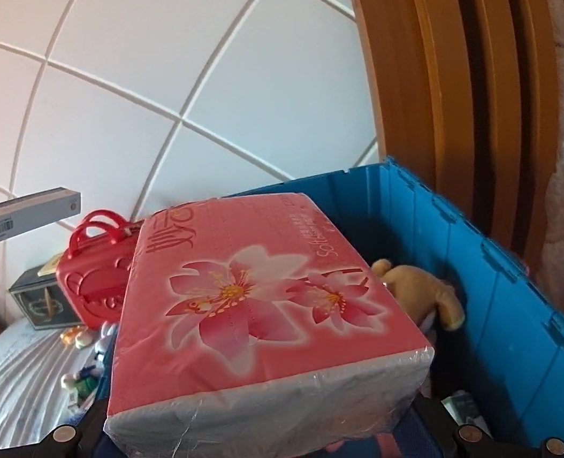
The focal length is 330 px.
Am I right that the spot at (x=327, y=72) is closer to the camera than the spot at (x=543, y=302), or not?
no
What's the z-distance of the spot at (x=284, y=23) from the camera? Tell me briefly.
The scene depth at the spot at (x=284, y=23) is 636 mm.
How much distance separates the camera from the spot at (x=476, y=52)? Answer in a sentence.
From the lens, the spot at (x=476, y=52) is about 552 mm away.
